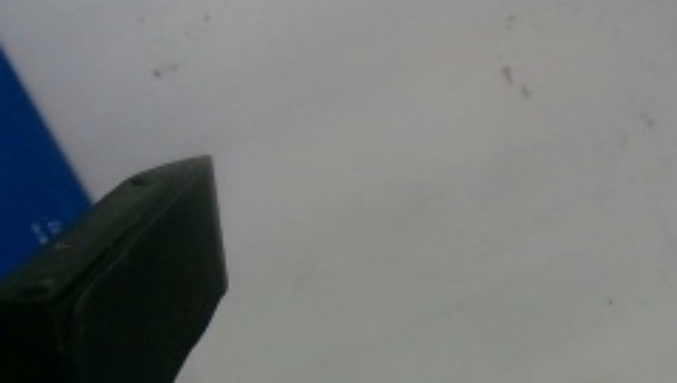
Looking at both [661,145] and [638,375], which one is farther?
[638,375]

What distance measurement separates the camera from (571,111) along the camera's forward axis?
23.7cm

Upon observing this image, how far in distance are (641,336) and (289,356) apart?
15.6cm

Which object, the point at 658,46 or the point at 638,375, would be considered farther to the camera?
the point at 638,375

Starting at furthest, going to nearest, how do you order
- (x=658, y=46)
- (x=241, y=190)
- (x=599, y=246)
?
(x=241, y=190) > (x=599, y=246) > (x=658, y=46)

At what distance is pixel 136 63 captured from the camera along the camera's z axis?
26.4cm

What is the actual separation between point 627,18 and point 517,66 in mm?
47

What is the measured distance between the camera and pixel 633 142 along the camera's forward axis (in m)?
0.235

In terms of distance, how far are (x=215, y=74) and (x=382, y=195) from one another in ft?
0.279

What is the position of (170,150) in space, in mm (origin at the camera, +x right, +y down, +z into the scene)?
(-70, -18, 272)

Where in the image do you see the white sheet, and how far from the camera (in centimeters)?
[421, 88], 24.5 centimeters

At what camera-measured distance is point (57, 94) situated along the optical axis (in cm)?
27.4

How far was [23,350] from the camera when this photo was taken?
6.9 cm

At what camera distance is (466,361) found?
0.894 ft

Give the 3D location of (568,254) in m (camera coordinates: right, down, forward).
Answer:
(0.098, 0.027, 0.252)

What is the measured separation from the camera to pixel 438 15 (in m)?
0.237

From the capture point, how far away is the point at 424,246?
0.860 ft

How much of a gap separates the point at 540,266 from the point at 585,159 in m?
0.050
